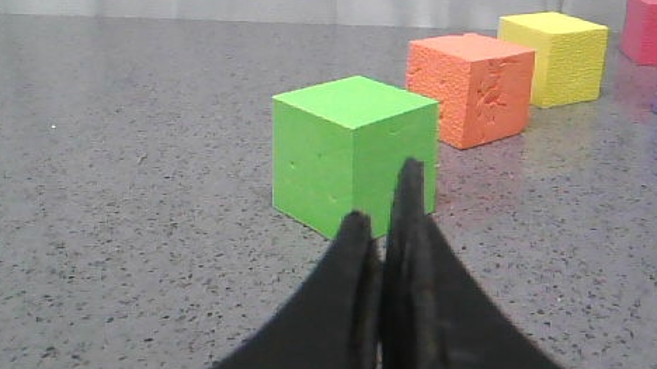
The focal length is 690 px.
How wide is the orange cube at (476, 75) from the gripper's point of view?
0.084 metres
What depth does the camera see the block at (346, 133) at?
0.309 metres
